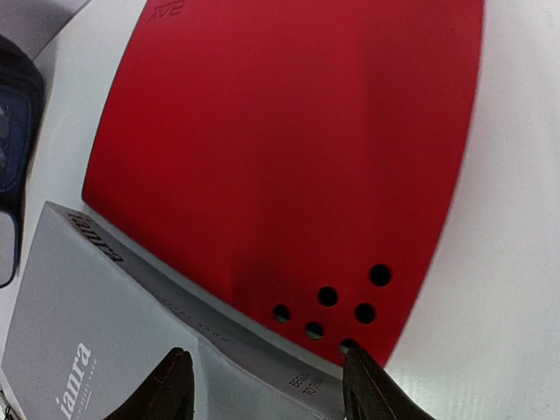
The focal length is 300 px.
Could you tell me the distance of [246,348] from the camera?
0.363ft

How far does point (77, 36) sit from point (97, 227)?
0.846 ft

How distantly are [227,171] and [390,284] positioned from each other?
8.5cm

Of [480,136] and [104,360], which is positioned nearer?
[480,136]

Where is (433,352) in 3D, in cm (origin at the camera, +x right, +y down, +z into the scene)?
(6.6, 5.8, 10.3)

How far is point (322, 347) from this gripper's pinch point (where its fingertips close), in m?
0.025

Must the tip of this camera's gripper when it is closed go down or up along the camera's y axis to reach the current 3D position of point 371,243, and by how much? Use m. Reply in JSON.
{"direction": "up", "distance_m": 0.039}

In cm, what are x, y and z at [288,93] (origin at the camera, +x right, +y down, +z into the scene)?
(0.6, -5.1, 12.4)

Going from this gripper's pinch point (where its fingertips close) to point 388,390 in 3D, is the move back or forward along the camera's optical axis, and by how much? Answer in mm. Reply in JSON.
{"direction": "back", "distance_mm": 30}

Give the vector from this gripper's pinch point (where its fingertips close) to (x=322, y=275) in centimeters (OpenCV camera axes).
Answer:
(1.6, -2.6, 1.9)

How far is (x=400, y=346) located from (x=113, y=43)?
0.303m

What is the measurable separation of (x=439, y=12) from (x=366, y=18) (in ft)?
0.106

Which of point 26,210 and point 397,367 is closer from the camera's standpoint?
point 397,367

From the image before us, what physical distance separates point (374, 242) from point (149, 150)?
133 mm

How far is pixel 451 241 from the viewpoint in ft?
0.339

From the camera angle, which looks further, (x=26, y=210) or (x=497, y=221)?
(x=26, y=210)

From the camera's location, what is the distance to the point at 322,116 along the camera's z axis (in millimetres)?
116

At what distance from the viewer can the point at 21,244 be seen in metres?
0.293

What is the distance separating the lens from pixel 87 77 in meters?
0.230

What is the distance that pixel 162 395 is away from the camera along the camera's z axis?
0.215 feet

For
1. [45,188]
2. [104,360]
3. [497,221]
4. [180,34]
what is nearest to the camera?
[497,221]

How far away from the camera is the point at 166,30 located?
16.9 cm

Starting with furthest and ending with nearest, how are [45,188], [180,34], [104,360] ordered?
[45,188]
[180,34]
[104,360]

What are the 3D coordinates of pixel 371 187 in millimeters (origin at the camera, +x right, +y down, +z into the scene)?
(36, -8, 106)

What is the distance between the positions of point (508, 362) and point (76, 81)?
38.6 cm

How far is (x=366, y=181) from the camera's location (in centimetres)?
10.7

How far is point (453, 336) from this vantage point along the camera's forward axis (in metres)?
0.099
